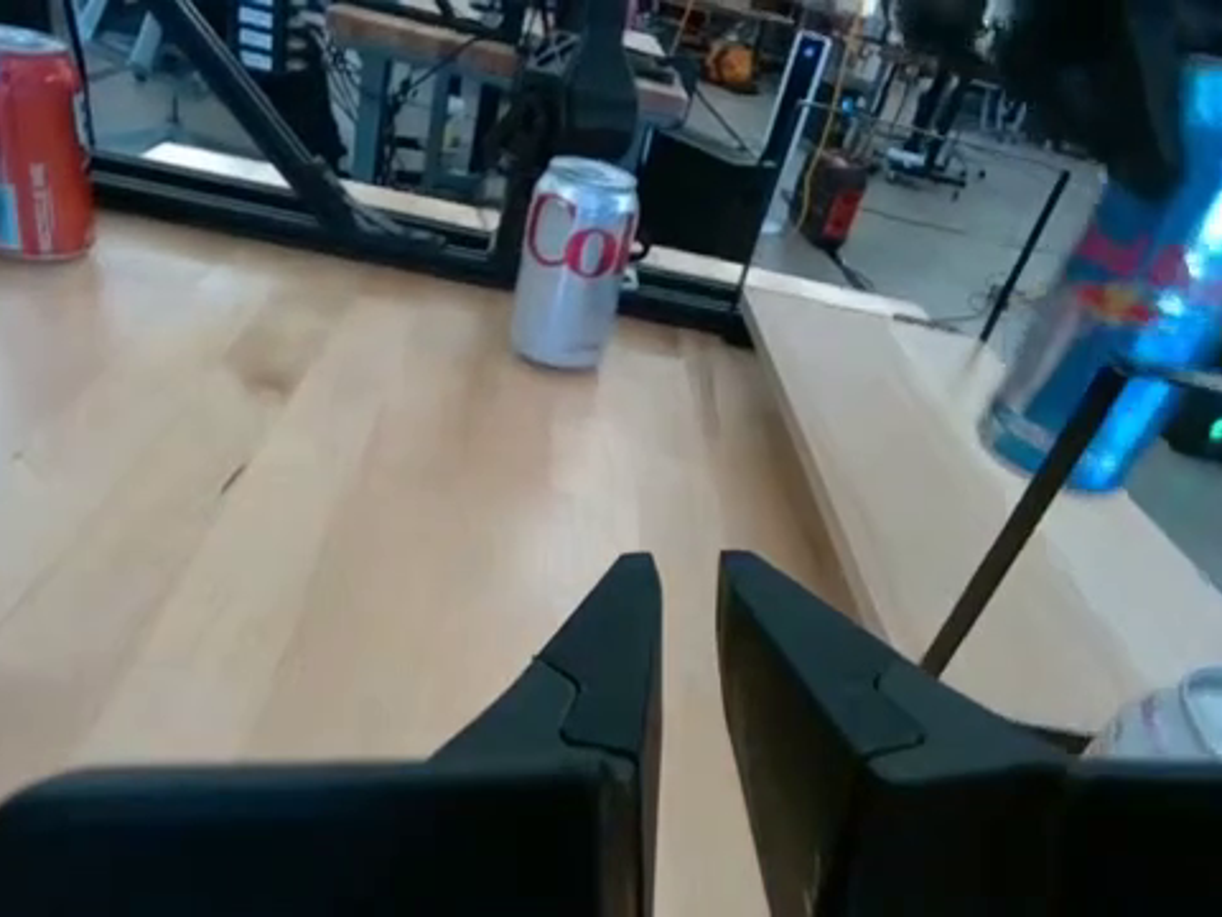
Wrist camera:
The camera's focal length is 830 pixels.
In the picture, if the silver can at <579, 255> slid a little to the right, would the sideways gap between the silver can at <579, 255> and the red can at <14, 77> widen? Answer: yes
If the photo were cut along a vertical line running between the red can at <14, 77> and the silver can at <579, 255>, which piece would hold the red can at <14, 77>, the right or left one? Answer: left
